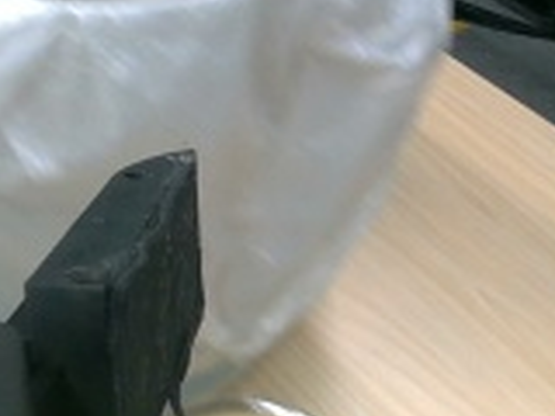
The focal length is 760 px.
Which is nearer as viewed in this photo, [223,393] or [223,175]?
[223,175]

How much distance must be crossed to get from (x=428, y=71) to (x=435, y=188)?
0.765 feet

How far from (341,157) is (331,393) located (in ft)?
0.536

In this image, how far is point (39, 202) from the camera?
224 mm

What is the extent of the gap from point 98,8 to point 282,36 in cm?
6.0

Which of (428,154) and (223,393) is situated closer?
(223,393)

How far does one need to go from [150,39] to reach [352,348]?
257 millimetres

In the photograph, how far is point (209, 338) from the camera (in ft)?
1.000

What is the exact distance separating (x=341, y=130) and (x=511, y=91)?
1.441 m

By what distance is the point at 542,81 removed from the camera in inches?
64.49

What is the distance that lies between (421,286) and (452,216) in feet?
0.209

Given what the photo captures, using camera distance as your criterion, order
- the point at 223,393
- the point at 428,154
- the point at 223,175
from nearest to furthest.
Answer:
the point at 223,175, the point at 223,393, the point at 428,154

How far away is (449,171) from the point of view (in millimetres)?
514

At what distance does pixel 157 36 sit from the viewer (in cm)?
19.8

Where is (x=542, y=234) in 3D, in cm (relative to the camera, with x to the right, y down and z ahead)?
(17.2, 1.7, 47.9)

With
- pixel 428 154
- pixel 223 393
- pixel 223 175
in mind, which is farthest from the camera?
pixel 428 154

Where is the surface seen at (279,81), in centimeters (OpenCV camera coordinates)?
(0.1, -4.1, 24.4)

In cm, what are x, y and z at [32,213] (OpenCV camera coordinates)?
(-7.1, 0.1, 22.8)

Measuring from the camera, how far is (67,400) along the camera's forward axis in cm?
7.4

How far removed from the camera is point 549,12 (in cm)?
175.7

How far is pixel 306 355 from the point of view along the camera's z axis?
407 millimetres

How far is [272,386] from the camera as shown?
1.291 feet
